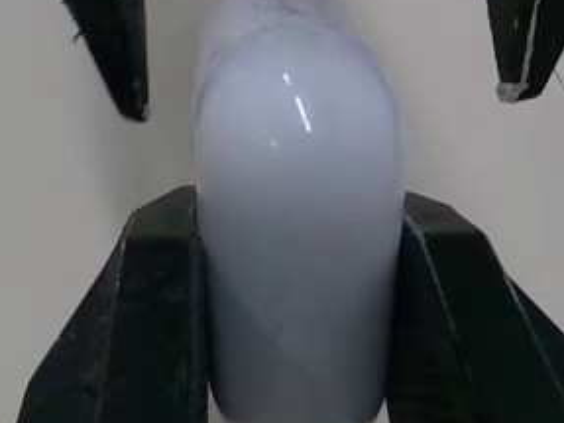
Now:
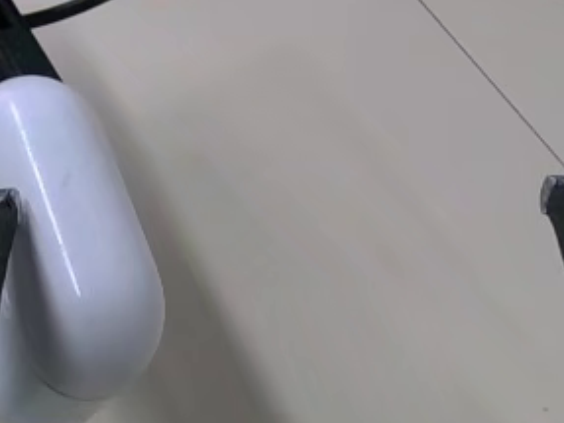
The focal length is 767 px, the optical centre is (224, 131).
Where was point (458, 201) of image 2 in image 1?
[460, 130]
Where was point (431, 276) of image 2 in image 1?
hidden
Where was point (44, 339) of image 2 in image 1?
moved
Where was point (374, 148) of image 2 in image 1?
[370, 38]
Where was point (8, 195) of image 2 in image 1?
on the gripper
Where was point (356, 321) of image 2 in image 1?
hidden
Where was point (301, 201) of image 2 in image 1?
hidden
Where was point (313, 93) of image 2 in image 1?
out of view
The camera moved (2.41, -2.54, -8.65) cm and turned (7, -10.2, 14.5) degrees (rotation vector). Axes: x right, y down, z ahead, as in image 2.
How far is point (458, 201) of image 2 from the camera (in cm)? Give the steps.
In image 1: (460, 130)
Lens distortion: small
With the camera's turn undone = (460, 130) rotated by (-7, 10.2, -14.5) degrees = (623, 145)
Shift in x = 623 - 458 = 165 px
Pixels from centre = 623 - 224 = 399 px
Depth = (focal length * move right - pixels from centre * move ahead) / shift = (767 * 2.41 - 399 * (-8.65)) / 165 = (1848.47 - (-3451.35)) / 165 = 5299.82 / 165 = 32.1 cm
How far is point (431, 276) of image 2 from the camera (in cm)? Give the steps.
In image 1: hidden, so can't triangulate
Estimated depth ~ 30.1 cm
